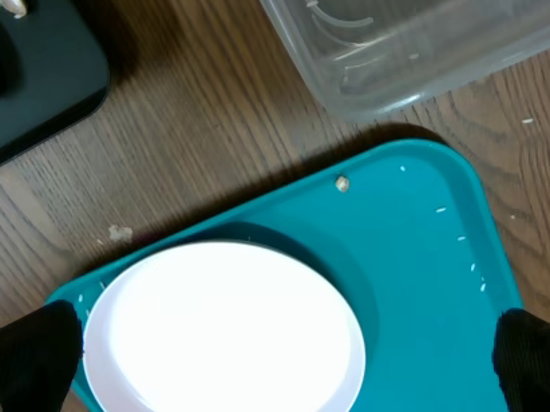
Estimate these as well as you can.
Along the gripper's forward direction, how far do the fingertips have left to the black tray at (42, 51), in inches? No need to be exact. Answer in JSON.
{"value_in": 7}

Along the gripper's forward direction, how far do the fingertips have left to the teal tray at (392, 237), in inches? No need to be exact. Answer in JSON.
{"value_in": 7}

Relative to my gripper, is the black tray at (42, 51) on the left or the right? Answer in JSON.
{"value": "left"}

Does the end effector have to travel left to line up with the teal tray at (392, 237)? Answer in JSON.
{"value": false}

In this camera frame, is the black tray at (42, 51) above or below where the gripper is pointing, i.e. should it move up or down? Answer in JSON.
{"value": "up"}

